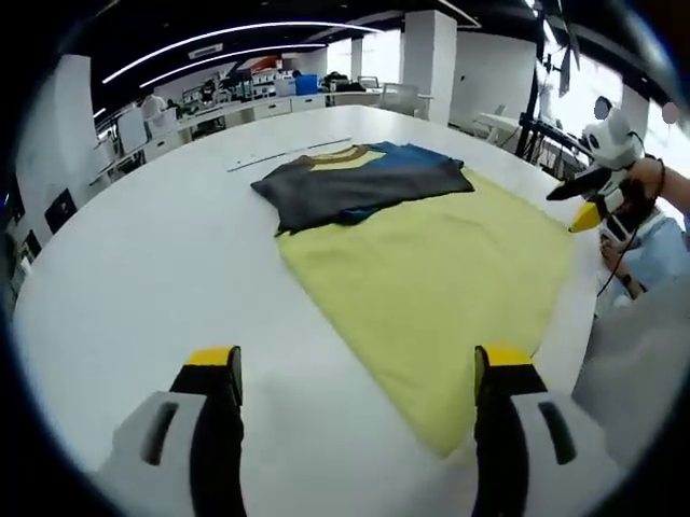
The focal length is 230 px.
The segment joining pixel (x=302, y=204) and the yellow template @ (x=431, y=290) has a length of eighteen centimetres.
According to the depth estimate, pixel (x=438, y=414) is eleven centimetres from the camera.
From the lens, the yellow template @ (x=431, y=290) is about eighteen centimetres away.
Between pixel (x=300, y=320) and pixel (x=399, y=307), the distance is eight centimetres.
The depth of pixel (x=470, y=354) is fourteen centimetres.
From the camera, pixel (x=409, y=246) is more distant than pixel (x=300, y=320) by six centimetres.
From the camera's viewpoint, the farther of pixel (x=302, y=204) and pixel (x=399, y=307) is pixel (x=302, y=204).
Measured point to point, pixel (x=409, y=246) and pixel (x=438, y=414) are sixteen centimetres apart.
